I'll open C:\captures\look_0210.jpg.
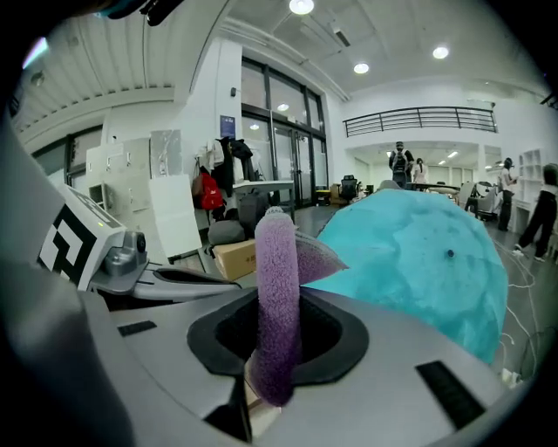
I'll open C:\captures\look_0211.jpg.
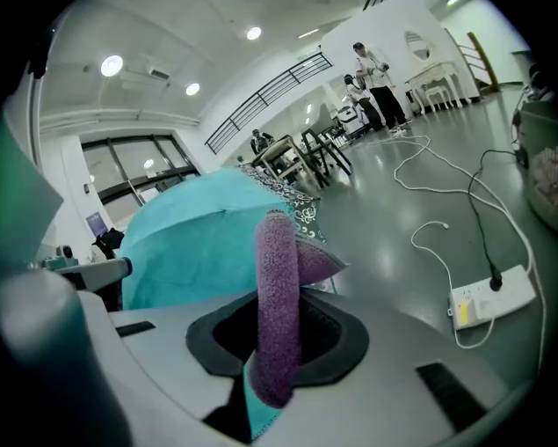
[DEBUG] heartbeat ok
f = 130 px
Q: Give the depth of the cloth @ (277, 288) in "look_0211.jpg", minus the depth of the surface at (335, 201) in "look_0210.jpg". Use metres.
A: -4.22
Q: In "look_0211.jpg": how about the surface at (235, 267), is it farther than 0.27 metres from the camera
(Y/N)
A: N
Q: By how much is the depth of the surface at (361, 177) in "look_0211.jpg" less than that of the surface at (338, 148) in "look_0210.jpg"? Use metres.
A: 3.60
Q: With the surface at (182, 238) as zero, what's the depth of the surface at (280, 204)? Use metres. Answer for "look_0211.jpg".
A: 0.07
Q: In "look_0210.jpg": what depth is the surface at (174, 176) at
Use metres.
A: 1.34
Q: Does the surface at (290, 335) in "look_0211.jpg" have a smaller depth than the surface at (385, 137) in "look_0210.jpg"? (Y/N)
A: Y
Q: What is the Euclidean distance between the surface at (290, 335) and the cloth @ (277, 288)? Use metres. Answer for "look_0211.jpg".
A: 0.04
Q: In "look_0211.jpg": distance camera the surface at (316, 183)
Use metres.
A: 1.44
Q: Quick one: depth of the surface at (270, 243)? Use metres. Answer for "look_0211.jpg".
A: 0.09
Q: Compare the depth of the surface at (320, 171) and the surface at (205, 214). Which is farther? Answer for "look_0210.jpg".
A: surface at (320, 171)
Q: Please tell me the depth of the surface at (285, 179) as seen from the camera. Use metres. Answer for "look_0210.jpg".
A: 3.57
